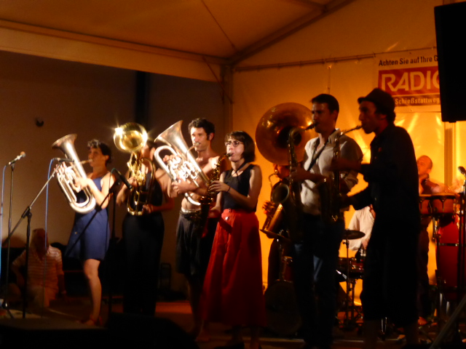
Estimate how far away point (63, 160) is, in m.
7.33
